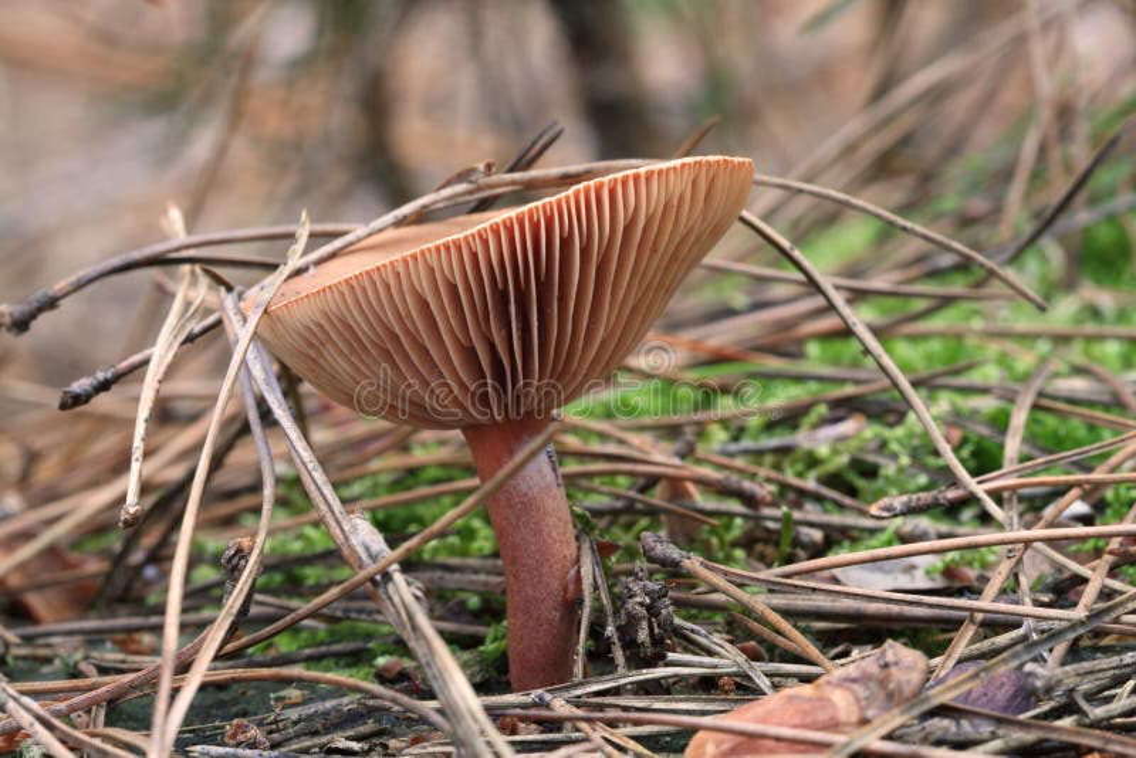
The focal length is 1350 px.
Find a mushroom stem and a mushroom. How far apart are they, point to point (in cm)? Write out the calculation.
Mushroom stem: at (531, 552), depth: about 17.3 cm
Mushroom: at (507, 344), depth: about 16.3 cm
Offset in the image plane: about 2.7 cm
Depth offset = 17.3 - 16.3 = 1.0 cm
Straight-line distance = sqrt(offset in the image plane^2 + depth offset^2) = sqrt(2.7^2 + 1.0^2) = 2.9 cm
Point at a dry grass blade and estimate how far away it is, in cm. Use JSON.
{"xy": [252, 557], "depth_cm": 15.5}
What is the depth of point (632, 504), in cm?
20.1
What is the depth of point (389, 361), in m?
0.163
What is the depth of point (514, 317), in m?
0.159
